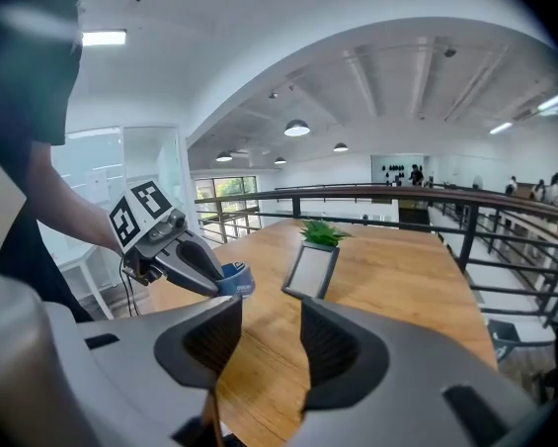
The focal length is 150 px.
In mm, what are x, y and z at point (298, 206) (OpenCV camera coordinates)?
(170, -148, 1275)

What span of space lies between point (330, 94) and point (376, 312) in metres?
4.648

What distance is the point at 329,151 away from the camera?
5.267 meters

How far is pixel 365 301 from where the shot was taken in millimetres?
313

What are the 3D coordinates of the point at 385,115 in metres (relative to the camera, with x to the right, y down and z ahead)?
(3.602, -3.598, 3.796)

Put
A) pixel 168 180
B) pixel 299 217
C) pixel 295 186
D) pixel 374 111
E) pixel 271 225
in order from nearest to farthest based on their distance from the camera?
pixel 271 225 < pixel 299 217 < pixel 168 180 < pixel 374 111 < pixel 295 186

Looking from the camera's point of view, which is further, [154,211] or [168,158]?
[168,158]

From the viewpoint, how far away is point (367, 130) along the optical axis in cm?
429.7

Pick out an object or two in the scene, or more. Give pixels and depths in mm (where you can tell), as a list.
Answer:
- tape (233,279): 218 mm
- black railing (465,223)

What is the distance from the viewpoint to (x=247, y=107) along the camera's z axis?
11.049ft

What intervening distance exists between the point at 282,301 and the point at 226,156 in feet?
16.045

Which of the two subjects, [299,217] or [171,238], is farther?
[299,217]

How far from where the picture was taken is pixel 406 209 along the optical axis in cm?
373.0

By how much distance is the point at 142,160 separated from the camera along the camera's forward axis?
8.616ft

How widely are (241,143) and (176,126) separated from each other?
347.4 centimetres

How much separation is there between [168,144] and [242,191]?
3.965 metres

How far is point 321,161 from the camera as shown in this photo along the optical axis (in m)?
5.602

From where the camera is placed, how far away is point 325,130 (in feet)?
16.485
